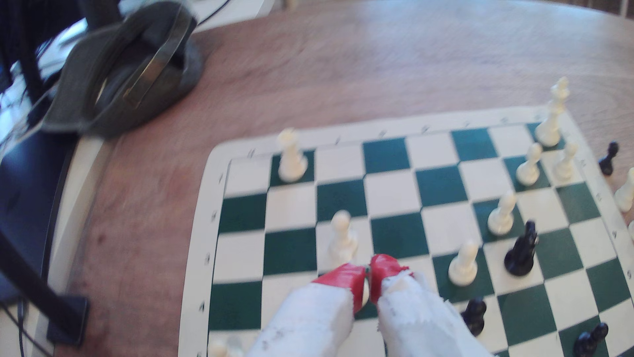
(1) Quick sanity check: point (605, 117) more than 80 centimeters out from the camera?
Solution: No
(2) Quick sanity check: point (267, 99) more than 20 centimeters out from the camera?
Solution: Yes
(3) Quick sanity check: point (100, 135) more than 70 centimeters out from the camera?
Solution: No
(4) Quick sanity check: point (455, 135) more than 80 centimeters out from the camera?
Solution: No
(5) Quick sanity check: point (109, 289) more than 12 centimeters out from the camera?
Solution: Yes
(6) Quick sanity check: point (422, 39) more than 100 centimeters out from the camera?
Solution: No
